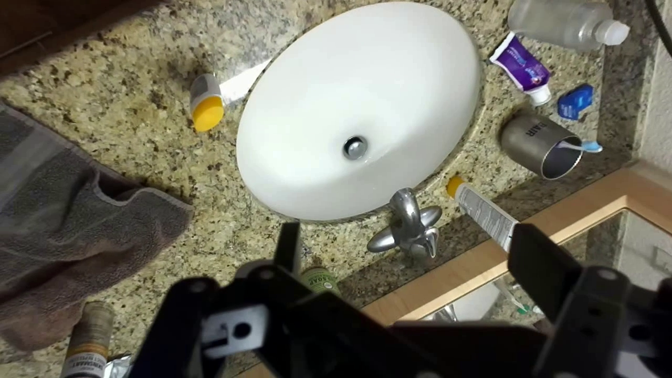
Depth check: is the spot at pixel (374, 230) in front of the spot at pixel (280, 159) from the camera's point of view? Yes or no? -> No
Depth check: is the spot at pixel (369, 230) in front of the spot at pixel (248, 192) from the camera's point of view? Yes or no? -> No
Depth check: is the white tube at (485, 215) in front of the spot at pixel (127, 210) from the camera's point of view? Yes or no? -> No
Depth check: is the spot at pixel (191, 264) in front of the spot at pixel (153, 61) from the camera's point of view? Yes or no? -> No
